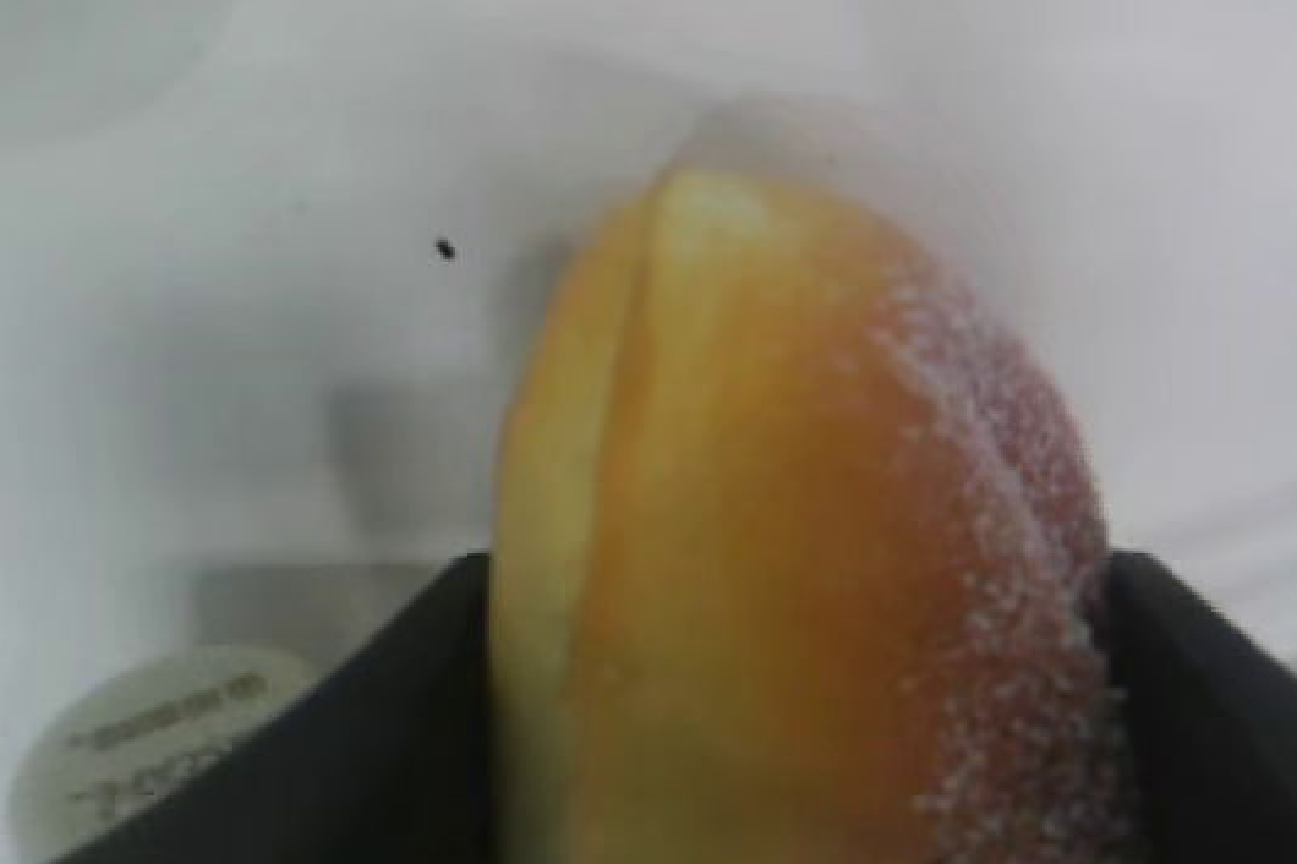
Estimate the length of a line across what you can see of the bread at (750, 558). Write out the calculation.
Real size ≈ 5.1 cm
Endpoints: (495, 558), (1104, 558)
Apparent size = 1104 − 495 = 609 px
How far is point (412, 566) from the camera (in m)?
0.15
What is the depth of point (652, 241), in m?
0.09
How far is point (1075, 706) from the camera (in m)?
0.09
